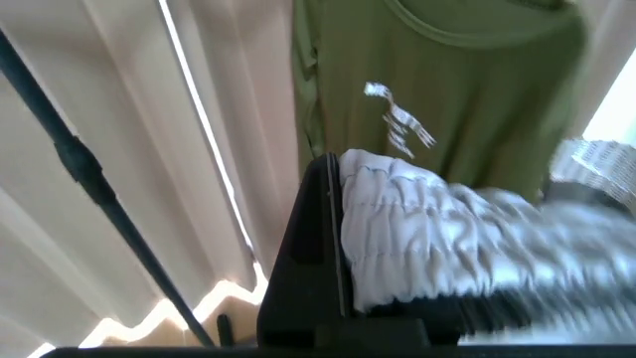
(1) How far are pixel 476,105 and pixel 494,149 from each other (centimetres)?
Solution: 6.3 centimetres
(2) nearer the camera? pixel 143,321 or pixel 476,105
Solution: pixel 476,105
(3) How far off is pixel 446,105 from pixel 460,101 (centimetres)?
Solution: 1.8 centimetres
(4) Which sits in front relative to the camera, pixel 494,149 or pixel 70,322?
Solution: pixel 494,149
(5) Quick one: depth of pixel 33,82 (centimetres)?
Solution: 31.2 centimetres
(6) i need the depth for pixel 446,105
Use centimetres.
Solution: 40.7 centimetres
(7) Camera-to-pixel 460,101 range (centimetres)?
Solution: 39.4 centimetres
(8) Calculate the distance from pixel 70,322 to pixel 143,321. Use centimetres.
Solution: 19.5 centimetres
